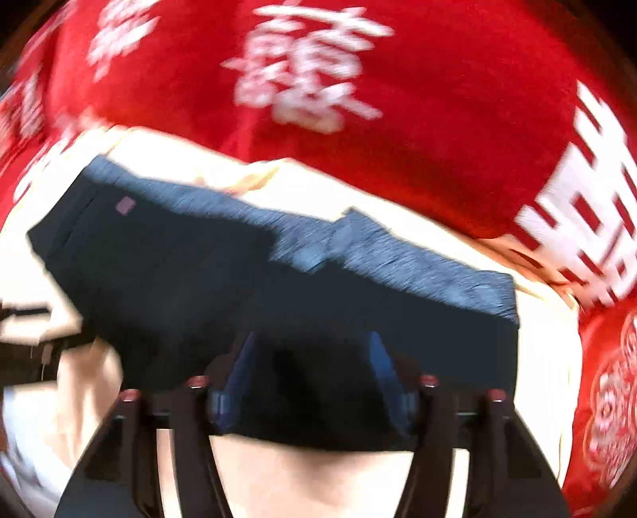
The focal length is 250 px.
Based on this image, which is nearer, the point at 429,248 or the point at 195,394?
the point at 195,394

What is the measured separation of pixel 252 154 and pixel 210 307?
0.627 ft

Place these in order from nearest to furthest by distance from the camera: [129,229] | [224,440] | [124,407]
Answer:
[124,407] < [224,440] < [129,229]

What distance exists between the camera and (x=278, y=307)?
8.06 inches

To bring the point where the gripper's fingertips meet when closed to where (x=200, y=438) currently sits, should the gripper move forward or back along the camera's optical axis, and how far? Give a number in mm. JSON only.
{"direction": "back", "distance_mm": 80}

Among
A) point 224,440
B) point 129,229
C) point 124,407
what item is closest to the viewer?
point 124,407

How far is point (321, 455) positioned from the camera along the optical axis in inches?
6.14

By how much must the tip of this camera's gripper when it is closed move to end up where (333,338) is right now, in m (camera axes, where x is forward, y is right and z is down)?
(0.065, 0.016, 0.019)

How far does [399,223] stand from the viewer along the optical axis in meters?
0.257

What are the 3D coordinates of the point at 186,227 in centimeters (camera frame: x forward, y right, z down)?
(23.6, -13.5, -4.6)

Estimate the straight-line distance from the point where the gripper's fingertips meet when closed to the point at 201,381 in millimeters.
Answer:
68

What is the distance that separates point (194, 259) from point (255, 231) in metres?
0.067

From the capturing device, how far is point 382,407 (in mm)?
171

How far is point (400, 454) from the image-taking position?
0.156 m

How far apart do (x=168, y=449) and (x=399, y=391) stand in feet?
0.677

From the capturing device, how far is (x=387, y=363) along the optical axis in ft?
0.301

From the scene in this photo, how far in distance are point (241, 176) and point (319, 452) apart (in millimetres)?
298

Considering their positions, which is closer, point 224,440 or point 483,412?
point 483,412

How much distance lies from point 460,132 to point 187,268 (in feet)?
0.948

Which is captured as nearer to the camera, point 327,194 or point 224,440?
point 224,440

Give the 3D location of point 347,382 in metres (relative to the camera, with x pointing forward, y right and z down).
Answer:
(0.179, 0.028, 0.089)

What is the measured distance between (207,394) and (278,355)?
11.8 centimetres

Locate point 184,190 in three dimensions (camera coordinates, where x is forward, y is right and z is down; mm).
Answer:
(247, -149, -93)

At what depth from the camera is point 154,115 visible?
252 millimetres

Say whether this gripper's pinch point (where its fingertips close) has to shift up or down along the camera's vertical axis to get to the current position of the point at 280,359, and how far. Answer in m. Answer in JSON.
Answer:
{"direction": "down", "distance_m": 0.034}

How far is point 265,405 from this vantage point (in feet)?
0.553

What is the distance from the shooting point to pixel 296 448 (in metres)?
0.158
